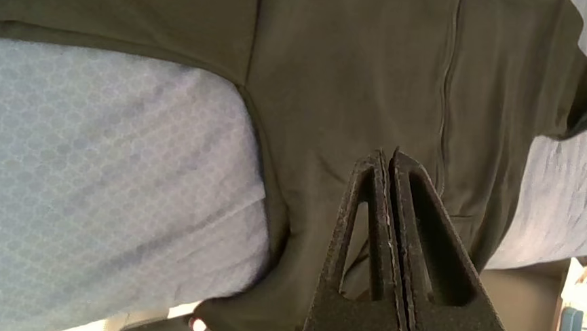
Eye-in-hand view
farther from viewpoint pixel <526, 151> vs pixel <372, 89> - pixel <526, 151>
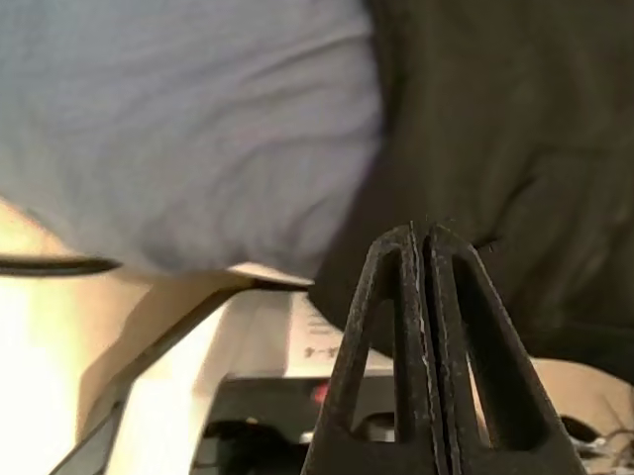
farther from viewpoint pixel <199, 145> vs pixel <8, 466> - pixel <8, 466>
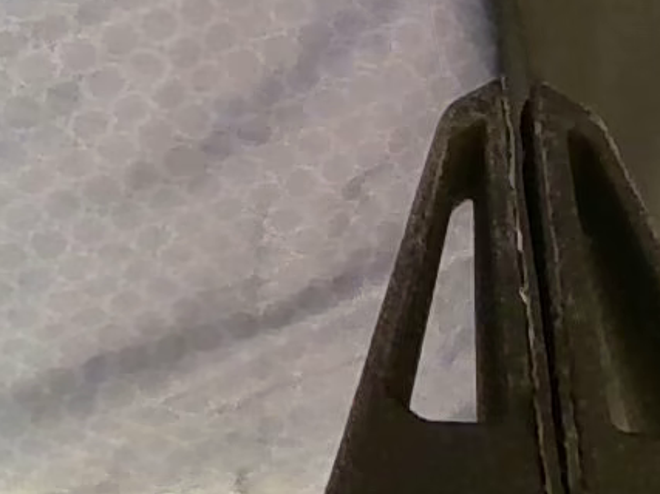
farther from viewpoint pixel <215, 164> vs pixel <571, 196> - pixel <215, 164>
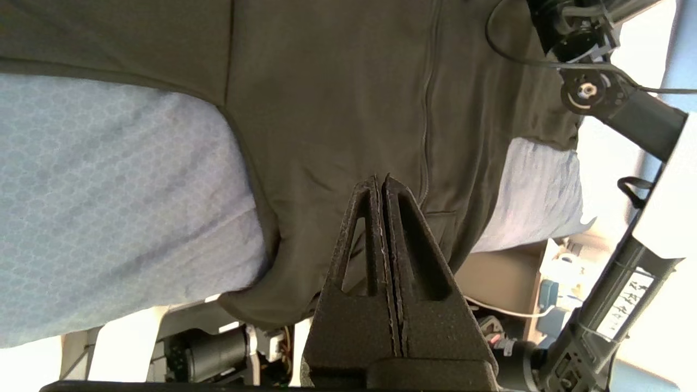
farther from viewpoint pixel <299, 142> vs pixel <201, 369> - pixel <201, 369>
